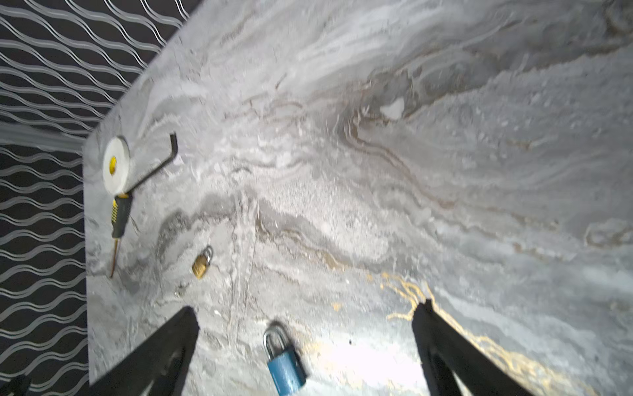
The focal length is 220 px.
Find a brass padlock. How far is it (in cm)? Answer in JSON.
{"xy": [203, 260], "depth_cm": 32.6}
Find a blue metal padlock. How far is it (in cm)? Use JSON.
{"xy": [284, 367], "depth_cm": 23.6}
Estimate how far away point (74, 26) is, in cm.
40.5
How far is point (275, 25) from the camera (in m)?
0.287
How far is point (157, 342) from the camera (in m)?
0.073
